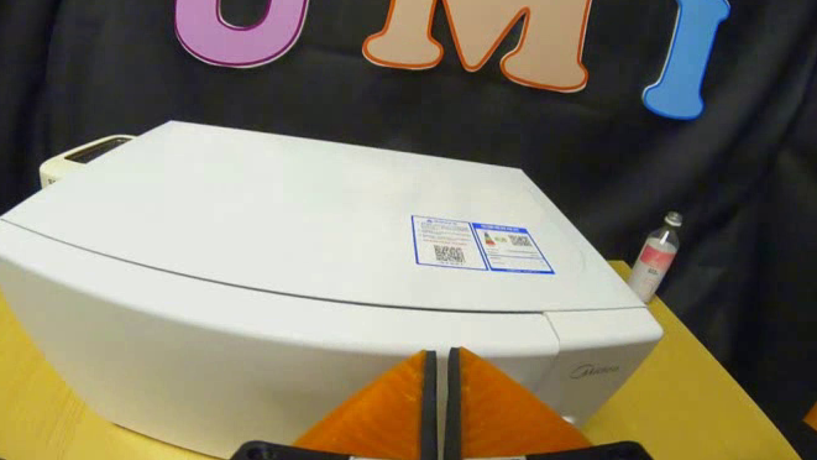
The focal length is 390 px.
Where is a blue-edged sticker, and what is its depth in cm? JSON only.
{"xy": [460, 245], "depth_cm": 22.9}
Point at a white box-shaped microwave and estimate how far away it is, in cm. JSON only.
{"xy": [240, 264], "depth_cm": 16.8}
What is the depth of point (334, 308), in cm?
15.7
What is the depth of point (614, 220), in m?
0.650
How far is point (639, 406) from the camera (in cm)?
35.2
